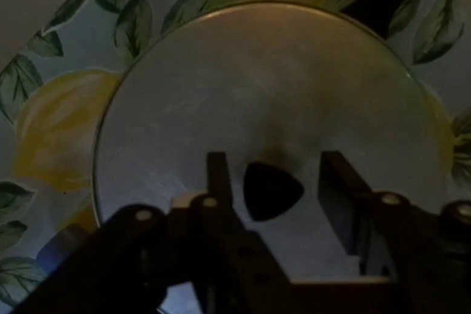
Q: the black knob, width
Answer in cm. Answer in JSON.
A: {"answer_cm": 2.3}
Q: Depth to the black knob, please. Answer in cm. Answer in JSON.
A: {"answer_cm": 17.6}
